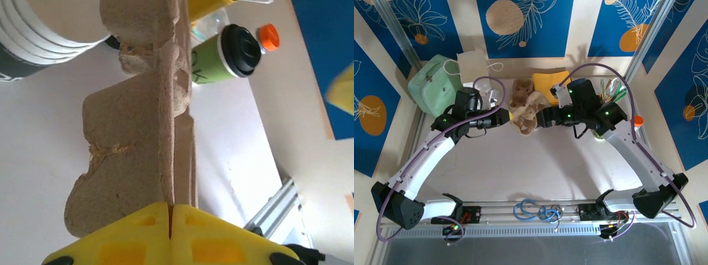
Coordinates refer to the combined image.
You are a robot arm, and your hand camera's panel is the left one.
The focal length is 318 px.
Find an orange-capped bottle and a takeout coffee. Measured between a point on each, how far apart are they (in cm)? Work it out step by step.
Orange-capped bottle: at (268, 37), depth: about 61.5 cm
Takeout coffee: at (225, 60), depth: about 48.9 cm
Gap across the image: about 12.4 cm
Depth gap = 61.5 - 48.9 = 12.6 cm
Distance = sqrt(gap across the image^2 + depth gap^2) = sqrt(12.4^2 + 12.6^2) = 17.7 cm
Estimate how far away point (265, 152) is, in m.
0.72
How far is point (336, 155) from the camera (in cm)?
69.9
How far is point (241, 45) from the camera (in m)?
0.49
